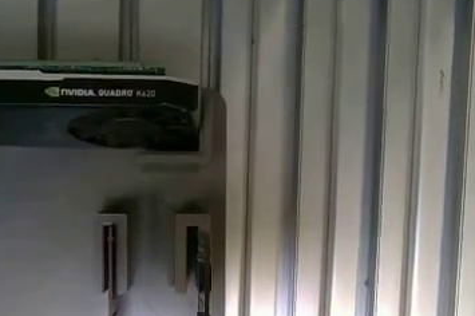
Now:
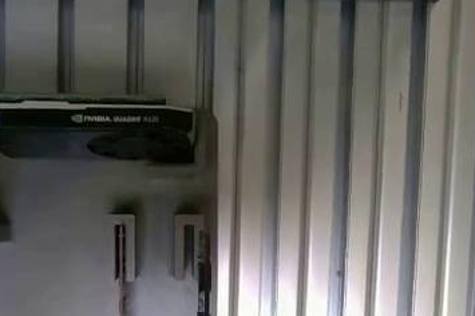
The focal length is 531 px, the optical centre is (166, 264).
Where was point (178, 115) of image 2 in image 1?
[180, 89]
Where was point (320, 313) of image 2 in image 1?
out of view
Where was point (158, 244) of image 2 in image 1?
[155, 249]
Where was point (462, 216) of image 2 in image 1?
out of view
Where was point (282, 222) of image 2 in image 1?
[302, 223]
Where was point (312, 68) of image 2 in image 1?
[338, 41]
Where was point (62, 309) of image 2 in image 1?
out of view
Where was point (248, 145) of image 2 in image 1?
[262, 132]
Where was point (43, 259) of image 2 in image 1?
[20, 266]
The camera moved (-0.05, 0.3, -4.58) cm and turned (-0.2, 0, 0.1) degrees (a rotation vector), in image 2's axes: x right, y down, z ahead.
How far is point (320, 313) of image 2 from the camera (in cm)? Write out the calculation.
In image 1: out of view, so can't triangulate
Depth by eye ≈ 30.4 cm
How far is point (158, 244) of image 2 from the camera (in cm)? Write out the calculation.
In image 1: (155, 249)
Lens distortion: small
Without the rotation = (155, 249) rotated by (0.2, 0, -0.1) degrees = (155, 247)
Shift in x = 155 - 158 = -3 px, too small to triangulate
Depth by eye ≈ 29.6 cm
